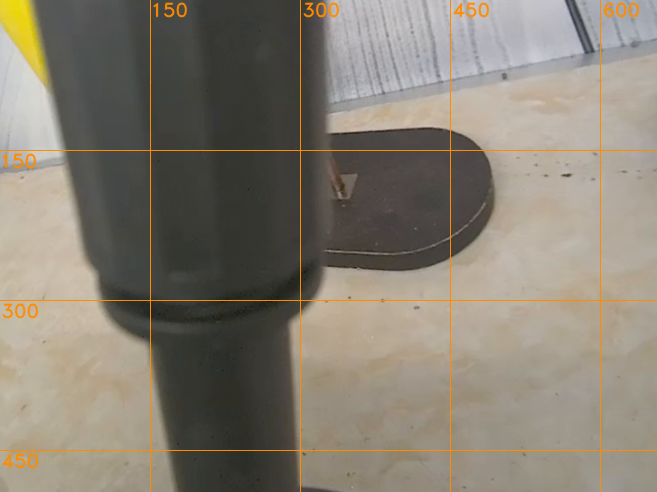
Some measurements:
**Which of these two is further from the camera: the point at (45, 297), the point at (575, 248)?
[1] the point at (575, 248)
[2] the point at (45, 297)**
[2]

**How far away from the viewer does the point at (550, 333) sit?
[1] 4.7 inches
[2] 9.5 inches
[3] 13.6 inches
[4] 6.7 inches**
[3]

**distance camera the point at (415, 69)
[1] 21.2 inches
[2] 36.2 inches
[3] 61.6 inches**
[1]

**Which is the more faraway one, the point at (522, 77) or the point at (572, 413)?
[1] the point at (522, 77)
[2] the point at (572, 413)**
[1]

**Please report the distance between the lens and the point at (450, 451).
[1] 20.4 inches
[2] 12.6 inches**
[2]

